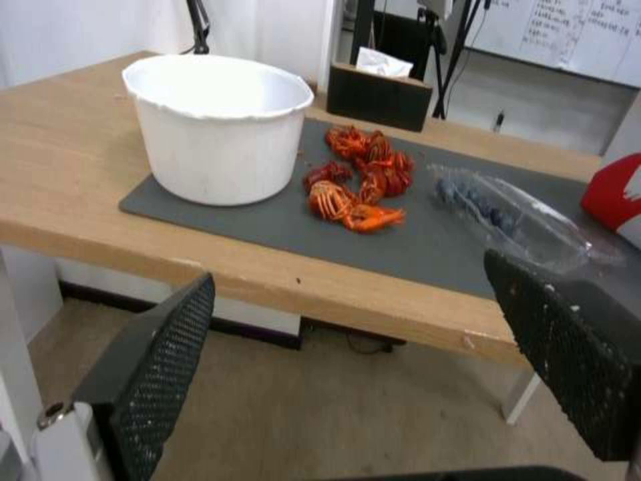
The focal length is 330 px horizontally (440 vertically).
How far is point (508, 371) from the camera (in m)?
1.370
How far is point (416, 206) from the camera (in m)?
0.479
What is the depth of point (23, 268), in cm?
111.3
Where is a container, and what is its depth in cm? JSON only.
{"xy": [210, 124], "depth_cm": 33.9}
